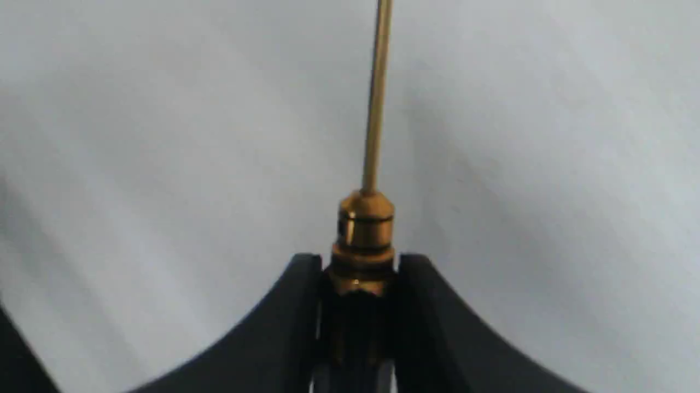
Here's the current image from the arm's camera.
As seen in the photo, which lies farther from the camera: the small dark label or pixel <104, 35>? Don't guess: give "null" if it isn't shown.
null
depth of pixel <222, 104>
~6.3 inches
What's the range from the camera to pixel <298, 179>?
~6.3 inches
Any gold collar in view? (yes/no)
Yes
